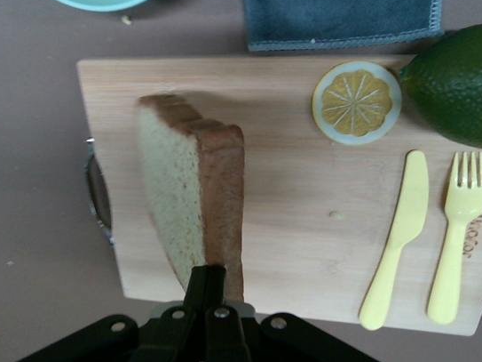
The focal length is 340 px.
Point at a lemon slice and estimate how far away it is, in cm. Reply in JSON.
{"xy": [357, 99], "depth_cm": 23.1}
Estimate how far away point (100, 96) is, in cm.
26.6
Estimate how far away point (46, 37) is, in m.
0.26
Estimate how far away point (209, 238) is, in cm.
15.0
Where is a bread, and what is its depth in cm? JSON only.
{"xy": [191, 153], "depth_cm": 15.1}
